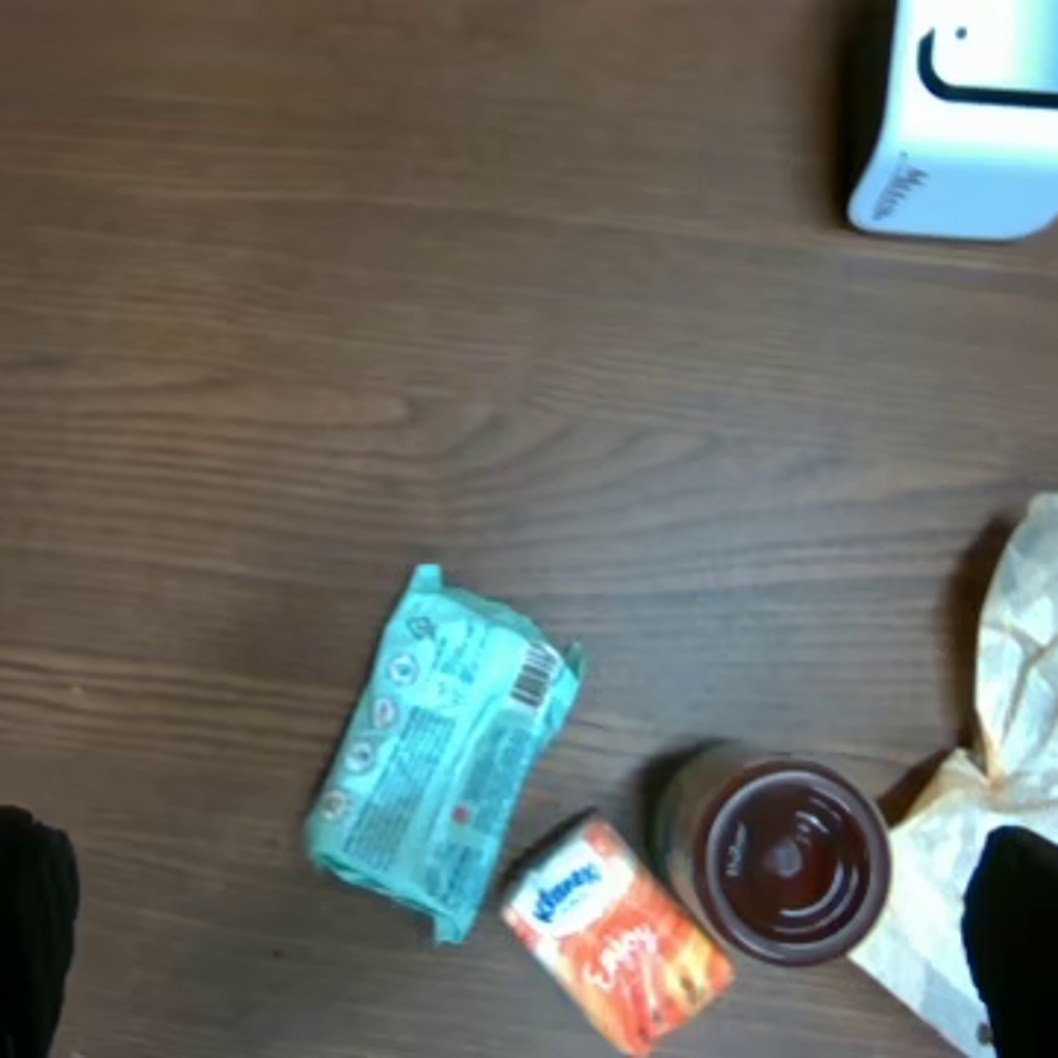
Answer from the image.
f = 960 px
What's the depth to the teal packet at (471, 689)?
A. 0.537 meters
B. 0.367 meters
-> B
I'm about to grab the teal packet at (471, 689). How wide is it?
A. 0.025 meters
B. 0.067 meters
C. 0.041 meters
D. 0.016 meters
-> B
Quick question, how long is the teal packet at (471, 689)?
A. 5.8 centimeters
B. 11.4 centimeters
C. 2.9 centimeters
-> B
